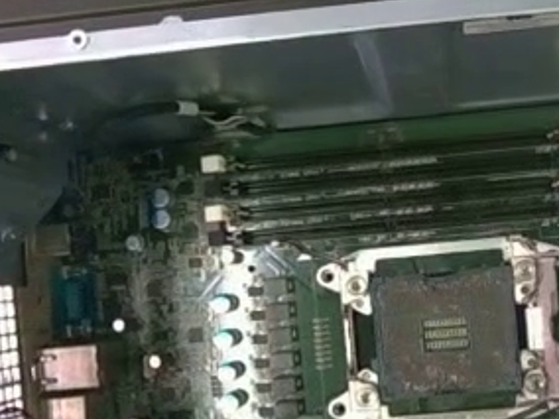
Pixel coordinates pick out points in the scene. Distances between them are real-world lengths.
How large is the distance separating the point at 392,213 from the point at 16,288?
5.97 inches

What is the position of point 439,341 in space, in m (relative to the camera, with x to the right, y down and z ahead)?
(0.066, 0.055, 0.316)

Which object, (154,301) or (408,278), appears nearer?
(408,278)

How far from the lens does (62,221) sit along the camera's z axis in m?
0.339

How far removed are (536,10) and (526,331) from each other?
0.169 meters

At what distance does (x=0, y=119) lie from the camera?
26.6 cm

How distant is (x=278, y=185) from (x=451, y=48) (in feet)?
0.399

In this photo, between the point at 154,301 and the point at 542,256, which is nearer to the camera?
the point at 542,256

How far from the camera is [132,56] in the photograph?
7.66 inches

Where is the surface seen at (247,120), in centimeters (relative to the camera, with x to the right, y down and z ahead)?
(-1.2, -3.5, 32.0)

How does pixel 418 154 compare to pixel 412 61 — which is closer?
pixel 412 61

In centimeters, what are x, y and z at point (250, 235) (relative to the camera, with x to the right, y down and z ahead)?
(-1.1, 1.1, 33.5)

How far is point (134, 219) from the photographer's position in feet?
1.150

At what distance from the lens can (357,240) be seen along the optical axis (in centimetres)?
32.8

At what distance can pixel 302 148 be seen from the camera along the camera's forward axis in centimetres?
33.7

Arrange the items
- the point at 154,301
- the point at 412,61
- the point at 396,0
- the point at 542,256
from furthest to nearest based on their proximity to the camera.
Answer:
the point at 154,301
the point at 542,256
the point at 412,61
the point at 396,0

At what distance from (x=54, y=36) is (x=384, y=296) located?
0.575 ft

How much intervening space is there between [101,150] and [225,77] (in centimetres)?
11.2

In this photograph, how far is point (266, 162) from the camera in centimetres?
33.7

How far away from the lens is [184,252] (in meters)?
0.344

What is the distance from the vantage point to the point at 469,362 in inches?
12.28

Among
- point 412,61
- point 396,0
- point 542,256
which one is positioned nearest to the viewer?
point 396,0
